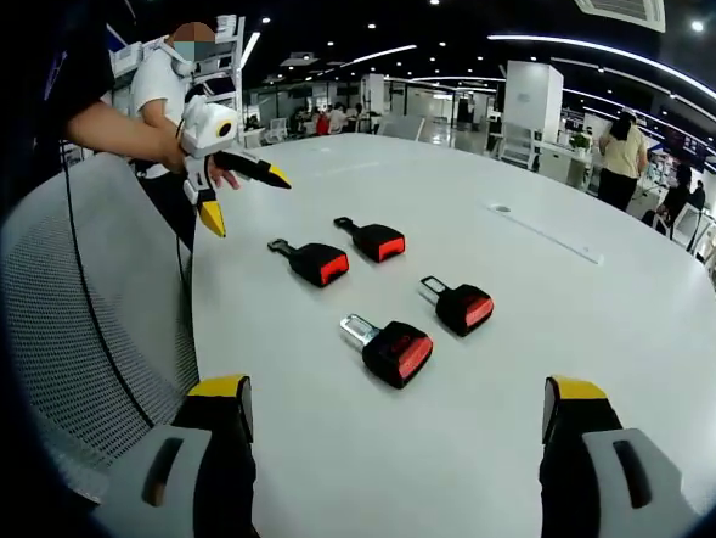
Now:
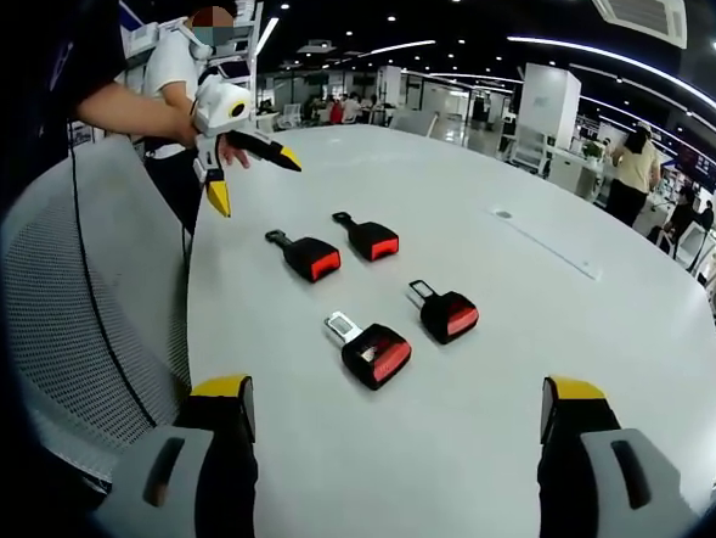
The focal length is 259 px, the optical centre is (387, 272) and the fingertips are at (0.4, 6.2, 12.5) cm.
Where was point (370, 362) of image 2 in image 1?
[394, 360]
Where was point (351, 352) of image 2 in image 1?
[373, 352]
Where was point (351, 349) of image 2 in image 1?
[372, 349]
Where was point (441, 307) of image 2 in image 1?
[456, 300]
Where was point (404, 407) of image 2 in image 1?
[428, 402]
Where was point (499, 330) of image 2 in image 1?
[513, 318]
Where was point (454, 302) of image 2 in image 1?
[468, 294]
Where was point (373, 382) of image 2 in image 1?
[399, 380]
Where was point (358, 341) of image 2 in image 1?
[377, 340]
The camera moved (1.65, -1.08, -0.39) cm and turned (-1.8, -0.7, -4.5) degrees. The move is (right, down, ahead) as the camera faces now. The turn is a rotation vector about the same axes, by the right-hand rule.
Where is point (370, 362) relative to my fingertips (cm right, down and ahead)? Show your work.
Same point in image 1: (394, 360)
Lens distortion: small
Corrected for the turn = (394, 360) rotated by (1.8, 0.7, 4.5) degrees = (391, 351)
Disparity in x = 391 - 370 = 21 px
Pixels from centre = 391 - 387 = 4 px
Depth = (focal length * move right - pixels from centre * move ahead) / disparity = (259 * 1.65 - 4 * (-0.39)) / 21 = (427.35 - (-1.56)) / 21 = 428.91 / 21 = 20.4 cm
Right of the camera ~ -1.4 cm
Down from the camera ~ 7.4 cm
Offset = (right, down, depth) - fingertips = (-1.4, 7.4, 20.4) - (0.4, 6.2, 12.5) = (-1.8, 1.2, 7.9) cm
Between the fingers? no
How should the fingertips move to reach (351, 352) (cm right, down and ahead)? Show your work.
Same point in image 1: (373, 352)
Lens distortion: small
Corrected for the turn = (373, 352) rotated by (1.8, 0.7, 4.5) degrees = (370, 342)
Disparity in x = 370 - 351 = 19 px
Pixels from centre = 370 - 387 = -17 px
Depth = (focal length * move right - pixels from centre * move ahead) / disparity = (259 * 1.65 - (-17) * (-0.39)) / 19 = (427.35 - 6.63) / 19 = 420.72 / 19 = 22.1 cm
Right of the camera ~ -3.2 cm
Down from the camera ~ 7.1 cm
Offset = (right, down, depth) - fingertips = (-3.2, 7.1, 22.1) - (0.4, 6.2, 12.5) = (-3.6, 0.9, 9.6) cm
Between the fingers? no
